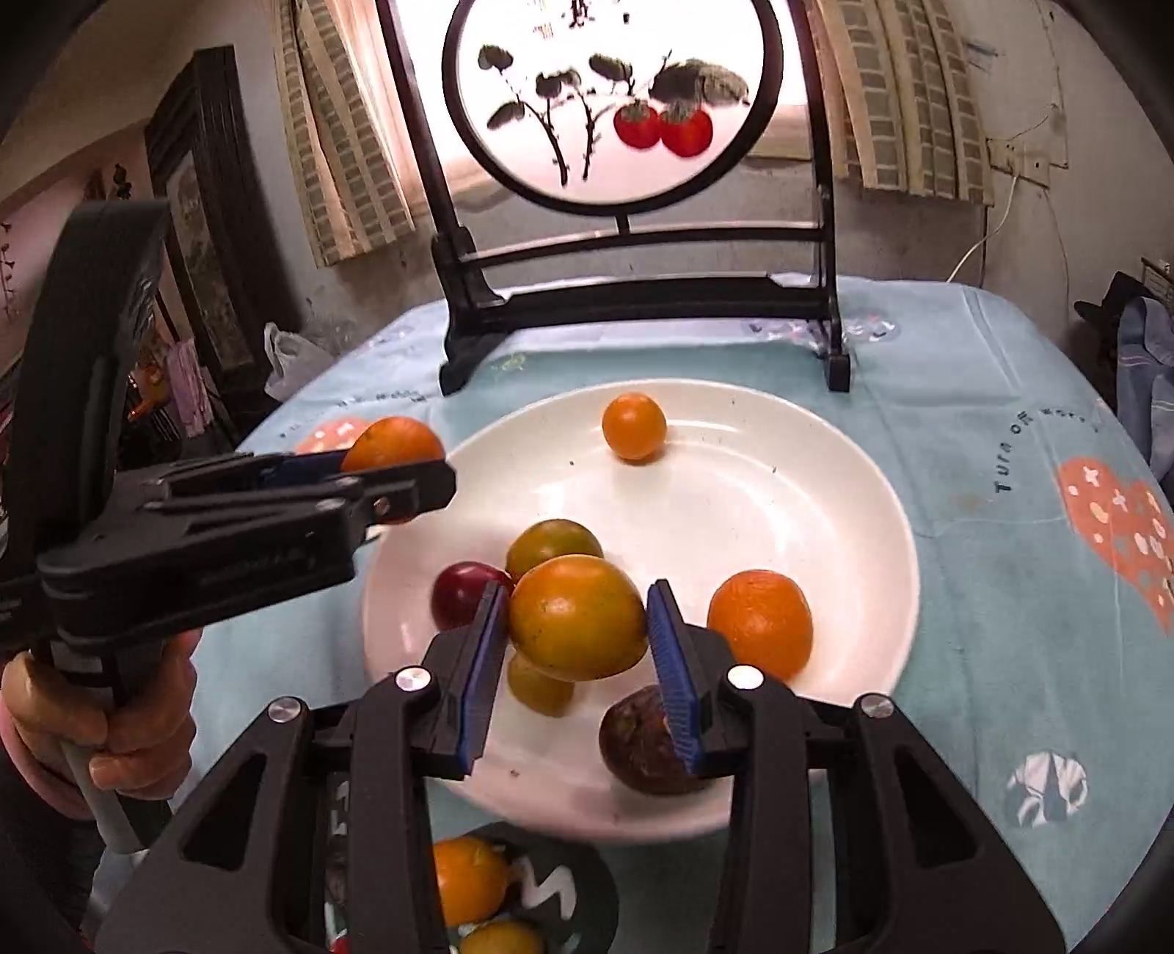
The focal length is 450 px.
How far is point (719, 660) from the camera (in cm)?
8.5
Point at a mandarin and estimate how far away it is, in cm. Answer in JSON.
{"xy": [761, 624], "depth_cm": 13.1}
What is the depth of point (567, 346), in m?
0.42
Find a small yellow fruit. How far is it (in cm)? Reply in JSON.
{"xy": [540, 690], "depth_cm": 15.1}
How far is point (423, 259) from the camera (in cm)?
107.1
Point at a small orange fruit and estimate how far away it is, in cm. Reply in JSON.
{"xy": [633, 426], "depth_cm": 25.0}
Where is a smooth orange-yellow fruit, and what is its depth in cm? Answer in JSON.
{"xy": [578, 613], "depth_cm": 10.9}
